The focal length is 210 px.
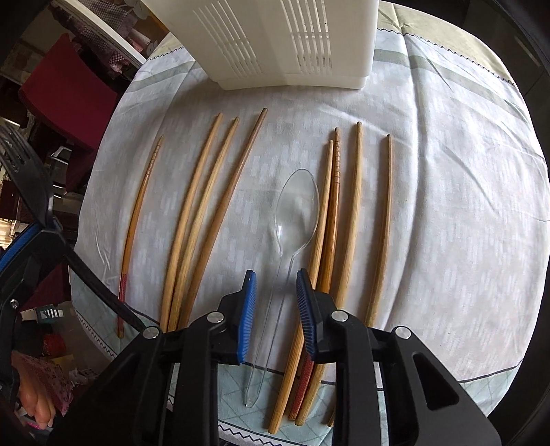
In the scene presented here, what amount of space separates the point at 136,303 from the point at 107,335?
0.096 m

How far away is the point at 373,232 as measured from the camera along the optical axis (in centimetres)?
12.4

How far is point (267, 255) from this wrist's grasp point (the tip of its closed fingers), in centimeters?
2.1

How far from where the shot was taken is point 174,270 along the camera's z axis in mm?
156

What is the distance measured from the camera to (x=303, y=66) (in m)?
0.121

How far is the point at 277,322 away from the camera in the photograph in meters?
0.133

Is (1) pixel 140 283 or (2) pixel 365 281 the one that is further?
(1) pixel 140 283

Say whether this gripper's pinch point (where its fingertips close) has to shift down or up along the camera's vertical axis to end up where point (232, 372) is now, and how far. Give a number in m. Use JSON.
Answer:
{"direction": "down", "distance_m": 0.079}

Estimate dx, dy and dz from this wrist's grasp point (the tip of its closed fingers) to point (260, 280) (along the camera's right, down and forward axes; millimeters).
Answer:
(-10, 0, 10)

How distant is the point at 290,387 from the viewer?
12.0 cm

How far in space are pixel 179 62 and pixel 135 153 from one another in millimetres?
143

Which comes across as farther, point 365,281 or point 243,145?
point 243,145

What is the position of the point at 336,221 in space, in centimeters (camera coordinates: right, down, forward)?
(3.9, -0.3, 12.8)

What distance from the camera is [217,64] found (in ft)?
0.420

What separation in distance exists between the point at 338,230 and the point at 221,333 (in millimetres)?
92

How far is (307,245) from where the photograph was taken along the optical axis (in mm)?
134

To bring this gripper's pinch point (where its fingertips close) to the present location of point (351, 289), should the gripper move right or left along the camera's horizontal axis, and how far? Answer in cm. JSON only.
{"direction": "right", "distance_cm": 4.8}

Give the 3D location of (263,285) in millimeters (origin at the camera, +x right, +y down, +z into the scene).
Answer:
(-6, 40, 138)

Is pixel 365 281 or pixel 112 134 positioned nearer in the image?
pixel 365 281

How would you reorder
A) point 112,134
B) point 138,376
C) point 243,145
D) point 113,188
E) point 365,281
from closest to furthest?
point 138,376, point 365,281, point 243,145, point 113,188, point 112,134

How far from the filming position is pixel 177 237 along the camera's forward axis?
0.511 ft

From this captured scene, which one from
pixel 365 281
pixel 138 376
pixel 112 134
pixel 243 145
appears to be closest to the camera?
pixel 138 376

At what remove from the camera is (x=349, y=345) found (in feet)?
0.198

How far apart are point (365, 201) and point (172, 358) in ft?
0.440

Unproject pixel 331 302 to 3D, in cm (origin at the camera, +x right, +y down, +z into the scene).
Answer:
(2.7, 3.5, 9.2)

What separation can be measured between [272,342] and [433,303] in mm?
116

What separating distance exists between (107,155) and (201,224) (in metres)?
0.204
